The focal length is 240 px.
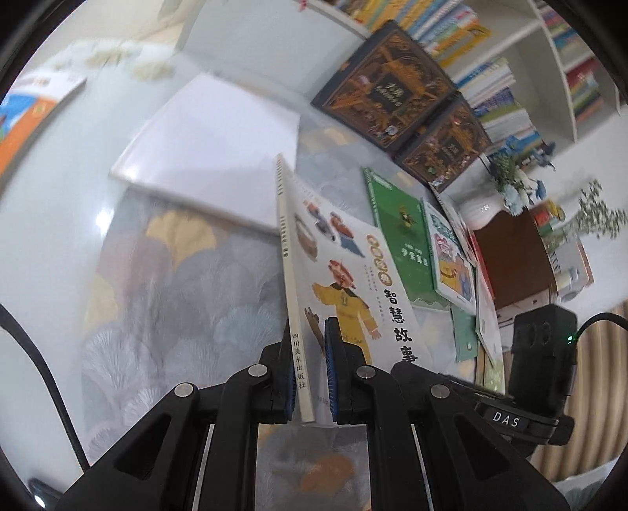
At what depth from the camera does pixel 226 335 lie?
0.142 m

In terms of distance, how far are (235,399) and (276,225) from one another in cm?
15.3

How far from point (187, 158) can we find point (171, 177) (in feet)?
0.093

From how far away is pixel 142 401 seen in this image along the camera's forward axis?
94 mm

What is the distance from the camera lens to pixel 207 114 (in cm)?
21.2

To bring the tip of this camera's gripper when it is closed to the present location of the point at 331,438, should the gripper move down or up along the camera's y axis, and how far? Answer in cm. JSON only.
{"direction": "down", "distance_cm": 10.0}

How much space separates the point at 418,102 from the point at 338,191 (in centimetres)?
29.8

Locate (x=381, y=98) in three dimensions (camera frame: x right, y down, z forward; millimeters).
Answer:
(130, -302, 361)

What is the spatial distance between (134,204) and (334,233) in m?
0.168

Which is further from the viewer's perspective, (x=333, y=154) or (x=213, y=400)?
(x=333, y=154)

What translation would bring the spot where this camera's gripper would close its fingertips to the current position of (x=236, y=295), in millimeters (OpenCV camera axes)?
(-50, -12, 27)

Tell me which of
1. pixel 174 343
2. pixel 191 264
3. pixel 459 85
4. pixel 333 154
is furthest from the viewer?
pixel 459 85

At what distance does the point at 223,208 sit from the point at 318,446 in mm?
194

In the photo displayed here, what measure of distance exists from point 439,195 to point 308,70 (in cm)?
45.0

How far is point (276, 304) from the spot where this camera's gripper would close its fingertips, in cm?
5.0

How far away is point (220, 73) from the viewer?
0.890 feet

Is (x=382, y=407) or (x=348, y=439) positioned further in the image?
(x=348, y=439)

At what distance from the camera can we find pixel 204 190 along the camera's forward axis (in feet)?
0.563

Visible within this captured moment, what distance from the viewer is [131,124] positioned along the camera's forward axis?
0.156 m

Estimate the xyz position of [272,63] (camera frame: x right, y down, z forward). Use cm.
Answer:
(-6.8, -35.1, 31.6)

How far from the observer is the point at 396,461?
0.041 m

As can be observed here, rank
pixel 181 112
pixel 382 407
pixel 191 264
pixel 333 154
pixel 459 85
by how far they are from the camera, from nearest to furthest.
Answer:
pixel 382 407
pixel 191 264
pixel 181 112
pixel 333 154
pixel 459 85

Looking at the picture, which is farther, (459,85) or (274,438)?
(459,85)

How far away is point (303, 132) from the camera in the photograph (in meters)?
0.309

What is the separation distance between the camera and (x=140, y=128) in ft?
0.526

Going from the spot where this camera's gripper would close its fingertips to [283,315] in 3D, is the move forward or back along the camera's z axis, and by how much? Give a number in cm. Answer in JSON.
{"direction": "forward", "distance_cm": 4.2}

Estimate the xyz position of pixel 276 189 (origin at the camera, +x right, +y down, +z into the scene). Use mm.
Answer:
(-33, -68, 219)
